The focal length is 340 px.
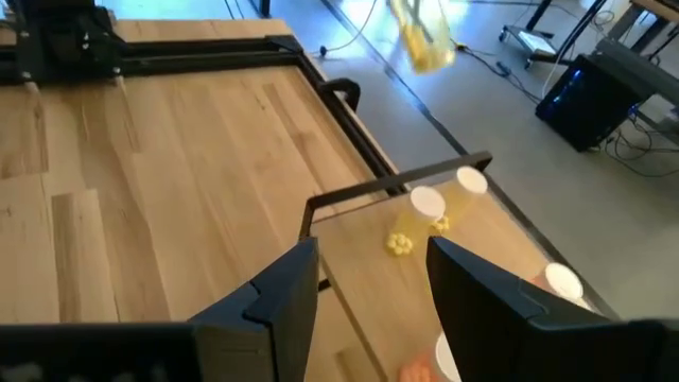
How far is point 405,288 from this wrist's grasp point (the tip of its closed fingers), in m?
0.169

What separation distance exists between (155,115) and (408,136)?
5.491 feet

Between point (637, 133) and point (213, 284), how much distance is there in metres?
3.278

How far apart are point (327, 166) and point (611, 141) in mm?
2830

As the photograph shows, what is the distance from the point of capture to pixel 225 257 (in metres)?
0.399

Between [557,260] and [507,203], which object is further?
[507,203]

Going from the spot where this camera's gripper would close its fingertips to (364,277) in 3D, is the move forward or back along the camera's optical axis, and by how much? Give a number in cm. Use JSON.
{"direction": "forward", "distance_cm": 15.3}

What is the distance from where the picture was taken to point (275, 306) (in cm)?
6.3

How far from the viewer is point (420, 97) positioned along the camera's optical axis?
2.341 m

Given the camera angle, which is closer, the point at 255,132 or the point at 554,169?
the point at 255,132

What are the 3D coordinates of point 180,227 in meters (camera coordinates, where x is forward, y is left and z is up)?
(0.408, 0.197, -0.044)

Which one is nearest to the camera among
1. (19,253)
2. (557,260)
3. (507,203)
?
(19,253)

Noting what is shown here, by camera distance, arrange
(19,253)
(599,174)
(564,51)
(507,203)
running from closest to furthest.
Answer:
(19,253) < (507,203) < (599,174) < (564,51)

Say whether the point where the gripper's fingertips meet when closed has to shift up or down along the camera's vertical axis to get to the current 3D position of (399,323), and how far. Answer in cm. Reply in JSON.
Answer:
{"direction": "down", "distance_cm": 7.6}

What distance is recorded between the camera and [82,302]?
332 mm

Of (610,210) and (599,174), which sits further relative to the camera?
(599,174)

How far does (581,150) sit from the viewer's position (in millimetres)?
2383

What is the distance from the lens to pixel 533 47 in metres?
2.934

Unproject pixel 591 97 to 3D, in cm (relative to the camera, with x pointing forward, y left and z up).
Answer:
(223.9, -160.9, 61.6)

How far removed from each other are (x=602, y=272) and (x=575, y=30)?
6.930 feet

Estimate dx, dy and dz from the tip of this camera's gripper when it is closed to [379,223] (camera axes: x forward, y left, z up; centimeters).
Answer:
(18.9, -1.8, -1.0)

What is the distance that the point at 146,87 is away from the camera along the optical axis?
21.41 inches

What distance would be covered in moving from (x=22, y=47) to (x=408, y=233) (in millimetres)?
588

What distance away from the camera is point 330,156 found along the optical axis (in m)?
0.548

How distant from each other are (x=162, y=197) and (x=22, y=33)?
0.317 m

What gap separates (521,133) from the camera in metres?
2.361

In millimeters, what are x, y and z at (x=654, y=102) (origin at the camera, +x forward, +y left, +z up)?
(2416, -2180, 627)
